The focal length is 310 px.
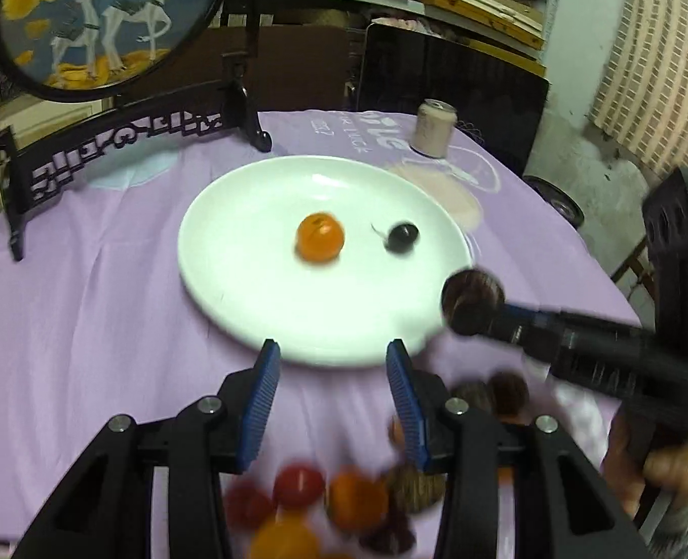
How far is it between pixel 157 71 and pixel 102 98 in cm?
7.8

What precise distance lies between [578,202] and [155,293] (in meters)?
1.677

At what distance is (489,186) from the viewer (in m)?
0.439

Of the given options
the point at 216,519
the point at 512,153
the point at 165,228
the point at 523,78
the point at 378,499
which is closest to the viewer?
the point at 216,519

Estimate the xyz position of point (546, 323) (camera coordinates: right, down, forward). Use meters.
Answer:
(0.090, 0.020, 0.116)

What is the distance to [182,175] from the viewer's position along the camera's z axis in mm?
342

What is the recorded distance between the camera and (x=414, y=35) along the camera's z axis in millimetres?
808

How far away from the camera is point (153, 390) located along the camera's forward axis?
0.568ft

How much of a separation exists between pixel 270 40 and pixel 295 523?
1148mm

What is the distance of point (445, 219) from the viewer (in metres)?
0.301

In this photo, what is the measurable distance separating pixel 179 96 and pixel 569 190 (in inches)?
64.32

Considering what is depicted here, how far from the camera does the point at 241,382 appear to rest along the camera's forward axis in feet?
0.297

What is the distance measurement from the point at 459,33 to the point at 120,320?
1.513 metres

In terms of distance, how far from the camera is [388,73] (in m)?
0.909

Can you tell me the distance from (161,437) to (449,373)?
0.207 metres

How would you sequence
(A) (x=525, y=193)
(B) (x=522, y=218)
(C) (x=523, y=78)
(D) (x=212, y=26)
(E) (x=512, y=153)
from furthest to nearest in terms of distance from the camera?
(E) (x=512, y=153), (C) (x=523, y=78), (D) (x=212, y=26), (A) (x=525, y=193), (B) (x=522, y=218)

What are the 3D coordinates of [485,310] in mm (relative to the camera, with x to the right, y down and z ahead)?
(73, 16, 148)

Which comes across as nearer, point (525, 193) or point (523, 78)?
point (525, 193)

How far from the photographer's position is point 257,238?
0.913ft

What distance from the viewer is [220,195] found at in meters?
0.277

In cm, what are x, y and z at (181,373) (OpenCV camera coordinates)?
(-11.1, 6.6, 18.7)

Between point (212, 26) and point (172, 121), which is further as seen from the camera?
point (212, 26)

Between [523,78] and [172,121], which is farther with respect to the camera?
[523,78]
